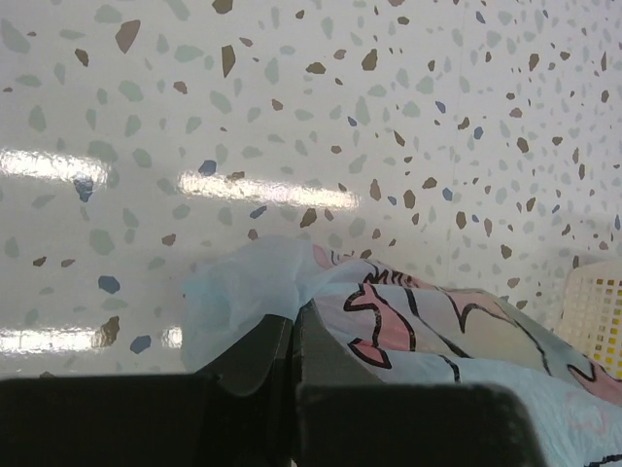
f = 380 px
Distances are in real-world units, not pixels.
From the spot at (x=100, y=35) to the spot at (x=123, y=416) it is 0.322 m.
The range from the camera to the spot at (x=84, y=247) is 0.271 m.
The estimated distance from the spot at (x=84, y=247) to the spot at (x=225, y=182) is 0.114 m.
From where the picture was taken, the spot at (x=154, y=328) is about 0.290 m away.
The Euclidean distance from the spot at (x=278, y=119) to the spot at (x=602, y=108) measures 0.455 m.
